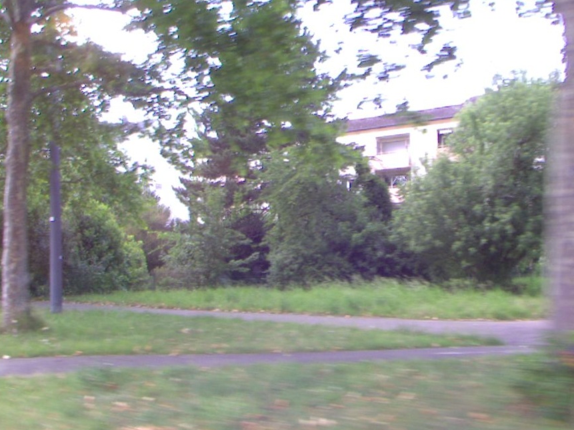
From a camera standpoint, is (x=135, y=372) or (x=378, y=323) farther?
(x=378, y=323)

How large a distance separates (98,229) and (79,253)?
4.24 m

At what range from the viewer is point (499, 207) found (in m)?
23.2

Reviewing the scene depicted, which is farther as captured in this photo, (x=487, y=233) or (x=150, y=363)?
(x=487, y=233)

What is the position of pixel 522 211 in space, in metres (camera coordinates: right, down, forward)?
(8.52, -0.13, 23.31)

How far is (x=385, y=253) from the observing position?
27.2 metres

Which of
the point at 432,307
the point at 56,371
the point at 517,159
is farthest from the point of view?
the point at 517,159

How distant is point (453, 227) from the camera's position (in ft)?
80.8

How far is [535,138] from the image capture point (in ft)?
74.3

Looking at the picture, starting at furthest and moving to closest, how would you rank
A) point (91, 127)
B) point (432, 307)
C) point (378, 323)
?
point (91, 127)
point (432, 307)
point (378, 323)

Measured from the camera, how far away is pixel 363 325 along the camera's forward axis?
14.8 m

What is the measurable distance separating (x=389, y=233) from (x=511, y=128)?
7563 mm

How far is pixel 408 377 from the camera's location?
8045 mm

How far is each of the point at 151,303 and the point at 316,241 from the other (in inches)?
284

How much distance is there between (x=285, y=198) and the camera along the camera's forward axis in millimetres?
30033

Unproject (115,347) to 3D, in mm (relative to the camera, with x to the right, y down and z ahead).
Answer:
(-2905, 2172, 11178)

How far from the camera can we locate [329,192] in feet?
92.0

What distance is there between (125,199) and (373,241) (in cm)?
1021

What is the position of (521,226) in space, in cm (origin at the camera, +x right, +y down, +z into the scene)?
(853, 39, 2333)

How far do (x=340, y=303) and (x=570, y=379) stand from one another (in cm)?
1442

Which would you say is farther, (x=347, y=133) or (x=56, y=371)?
(x=347, y=133)

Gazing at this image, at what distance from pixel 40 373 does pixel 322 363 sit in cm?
373

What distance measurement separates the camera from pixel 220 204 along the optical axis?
2971cm
